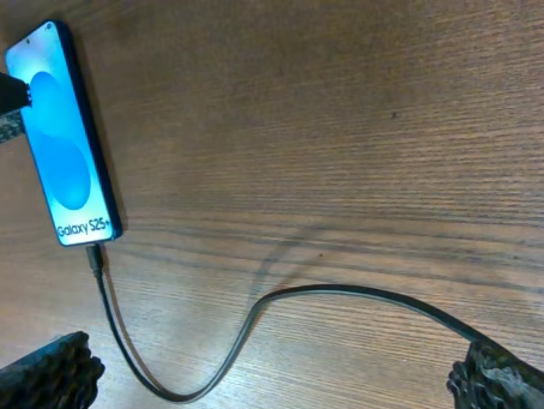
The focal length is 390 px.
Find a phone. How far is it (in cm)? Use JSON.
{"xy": [40, 58], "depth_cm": 28.2}
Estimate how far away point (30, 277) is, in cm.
37.4
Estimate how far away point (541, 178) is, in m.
0.156
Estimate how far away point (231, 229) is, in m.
0.239
